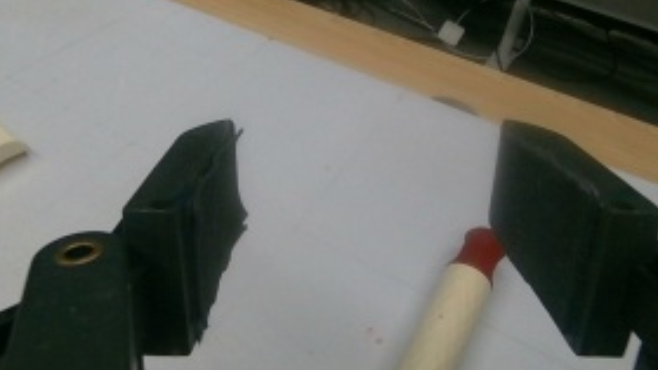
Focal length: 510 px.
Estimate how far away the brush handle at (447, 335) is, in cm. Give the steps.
Physical size ≈ 2.1 cm
Opposite edges: (420, 323), (465, 344)
Size in pixels = sqrt((465 - 420)^2 + (344 - 323)^2) = 50 px
Depth = focal length * physical size / size in pixels = 510 * 2.1 / 50 = 21.4 cm
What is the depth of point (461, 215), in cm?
29.1
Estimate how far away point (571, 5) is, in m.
1.596
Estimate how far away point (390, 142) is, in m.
0.333
